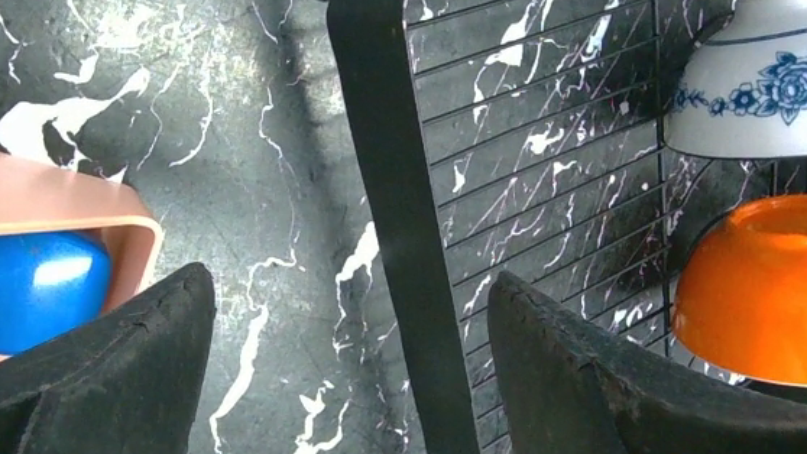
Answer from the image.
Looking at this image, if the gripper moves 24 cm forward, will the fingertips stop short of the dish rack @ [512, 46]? nope
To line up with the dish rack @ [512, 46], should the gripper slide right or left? right
